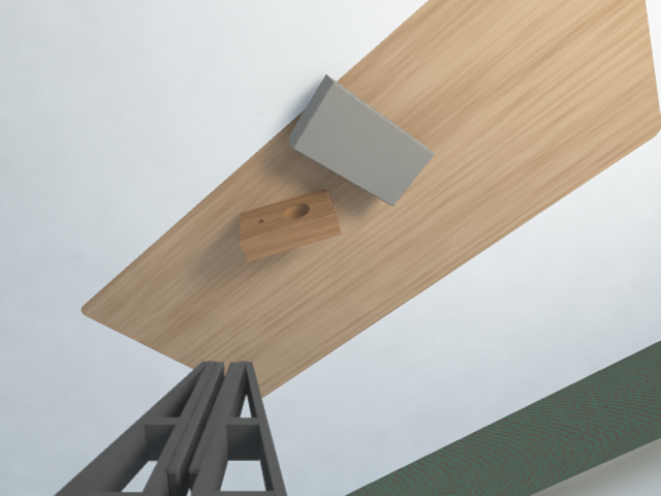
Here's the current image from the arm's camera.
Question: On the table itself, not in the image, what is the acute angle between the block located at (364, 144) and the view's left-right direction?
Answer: about 34 deg

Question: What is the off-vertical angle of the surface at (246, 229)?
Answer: about 0 deg

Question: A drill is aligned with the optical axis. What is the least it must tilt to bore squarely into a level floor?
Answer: about 36 deg

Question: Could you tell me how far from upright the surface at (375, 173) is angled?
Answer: about 90 deg

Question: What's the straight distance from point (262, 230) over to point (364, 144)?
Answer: about 102 millimetres

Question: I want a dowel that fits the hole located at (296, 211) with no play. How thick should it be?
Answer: about 23 millimetres

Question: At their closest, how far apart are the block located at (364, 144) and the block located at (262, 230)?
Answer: about 22 millimetres

